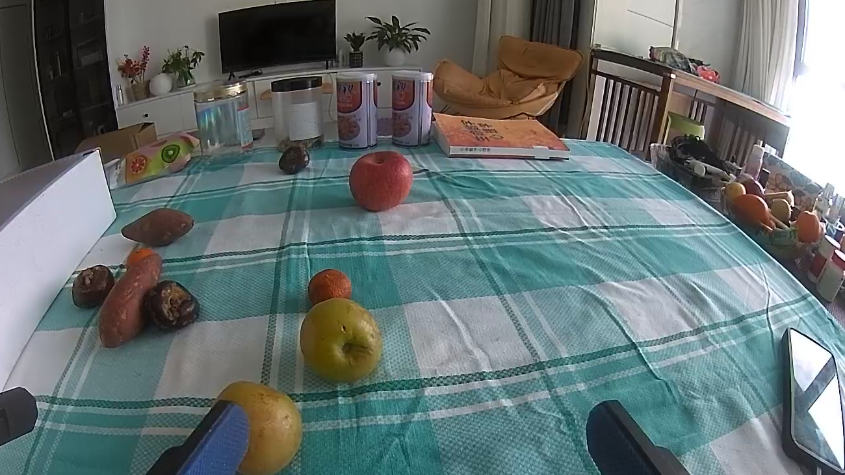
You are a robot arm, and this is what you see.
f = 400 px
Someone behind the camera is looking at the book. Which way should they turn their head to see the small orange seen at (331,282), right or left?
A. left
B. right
A
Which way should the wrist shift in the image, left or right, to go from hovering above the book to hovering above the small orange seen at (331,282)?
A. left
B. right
A
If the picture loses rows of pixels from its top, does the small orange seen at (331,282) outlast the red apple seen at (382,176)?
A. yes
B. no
A
